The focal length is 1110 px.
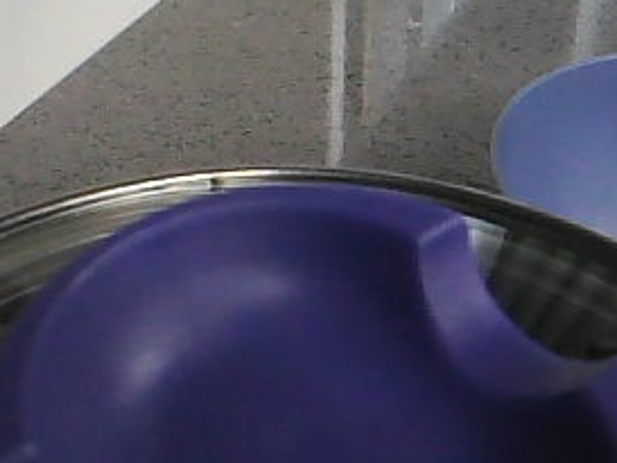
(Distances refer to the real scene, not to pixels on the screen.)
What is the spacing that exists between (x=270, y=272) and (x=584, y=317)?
9.1cm

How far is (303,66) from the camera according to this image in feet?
1.71

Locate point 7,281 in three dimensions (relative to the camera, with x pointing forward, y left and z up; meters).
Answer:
(0.178, 0.047, -0.008)

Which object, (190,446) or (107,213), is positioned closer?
(190,446)

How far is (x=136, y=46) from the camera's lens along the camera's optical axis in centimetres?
53.5

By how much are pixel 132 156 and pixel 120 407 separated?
367mm

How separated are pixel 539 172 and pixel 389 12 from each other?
19.6 centimetres

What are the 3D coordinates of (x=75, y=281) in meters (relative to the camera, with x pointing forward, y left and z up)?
(0.113, 0.023, -0.005)

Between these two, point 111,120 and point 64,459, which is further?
point 111,120

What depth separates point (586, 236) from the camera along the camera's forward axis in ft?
0.64

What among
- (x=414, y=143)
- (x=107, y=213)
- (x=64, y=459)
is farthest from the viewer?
(x=414, y=143)

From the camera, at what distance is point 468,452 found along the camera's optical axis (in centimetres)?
10.8

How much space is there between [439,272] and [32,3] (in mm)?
411

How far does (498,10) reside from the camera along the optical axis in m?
0.56

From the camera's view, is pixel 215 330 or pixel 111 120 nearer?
pixel 215 330

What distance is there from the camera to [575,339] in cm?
19.2

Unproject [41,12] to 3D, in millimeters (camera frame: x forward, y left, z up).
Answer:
(498, 121, 99)

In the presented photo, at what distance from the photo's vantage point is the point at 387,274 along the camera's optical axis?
4.59 inches

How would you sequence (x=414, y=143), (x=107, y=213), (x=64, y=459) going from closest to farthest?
1. (x=64, y=459)
2. (x=107, y=213)
3. (x=414, y=143)

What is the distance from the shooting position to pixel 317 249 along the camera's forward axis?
119mm

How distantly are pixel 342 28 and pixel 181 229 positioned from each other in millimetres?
443

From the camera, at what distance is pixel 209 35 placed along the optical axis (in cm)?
54.4
